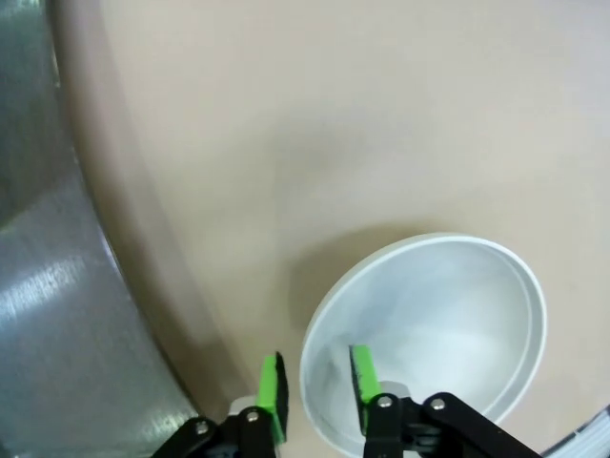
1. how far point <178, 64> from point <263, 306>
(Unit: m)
0.127
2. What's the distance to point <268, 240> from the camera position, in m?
0.164
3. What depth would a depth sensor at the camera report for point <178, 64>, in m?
0.145
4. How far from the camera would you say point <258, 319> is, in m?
0.172
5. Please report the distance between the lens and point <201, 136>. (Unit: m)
0.153
